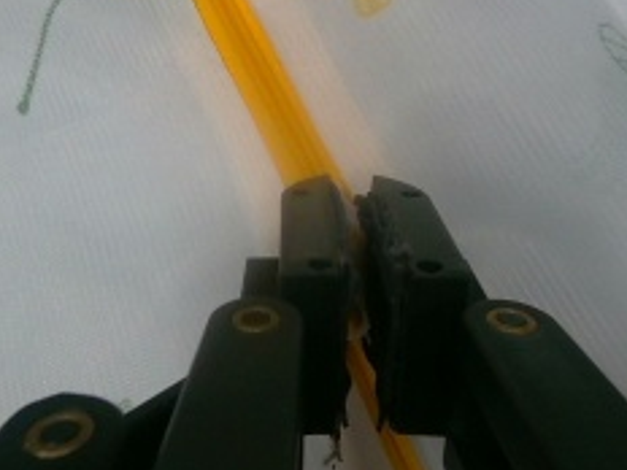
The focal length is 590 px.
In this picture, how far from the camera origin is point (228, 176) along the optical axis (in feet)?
0.39

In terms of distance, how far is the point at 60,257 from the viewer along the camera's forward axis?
0.380 feet

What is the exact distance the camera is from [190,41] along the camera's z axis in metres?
0.13

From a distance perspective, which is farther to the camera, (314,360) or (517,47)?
(517,47)

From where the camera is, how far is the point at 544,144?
121mm

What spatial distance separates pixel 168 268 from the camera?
115 millimetres

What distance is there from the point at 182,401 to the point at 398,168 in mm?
75

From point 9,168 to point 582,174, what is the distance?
0.388 ft

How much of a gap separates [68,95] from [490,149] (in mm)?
91

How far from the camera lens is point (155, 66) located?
0.417 ft

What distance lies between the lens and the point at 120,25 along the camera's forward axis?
0.13 meters

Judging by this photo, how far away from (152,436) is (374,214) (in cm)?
4.4

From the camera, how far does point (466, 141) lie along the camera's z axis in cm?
12.1

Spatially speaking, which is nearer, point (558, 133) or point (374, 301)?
point (374, 301)

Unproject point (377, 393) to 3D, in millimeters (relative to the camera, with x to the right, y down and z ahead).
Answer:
(9, 22, 83)

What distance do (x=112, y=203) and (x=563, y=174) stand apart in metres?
0.09

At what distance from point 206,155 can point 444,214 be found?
0.05 m

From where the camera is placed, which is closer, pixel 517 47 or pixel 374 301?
pixel 374 301

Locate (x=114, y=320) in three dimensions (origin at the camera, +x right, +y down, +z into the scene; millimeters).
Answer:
(-38, 16, 112)

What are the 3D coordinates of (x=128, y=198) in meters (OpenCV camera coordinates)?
(-0.038, -0.008, 0.119)

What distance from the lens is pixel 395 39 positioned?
128mm
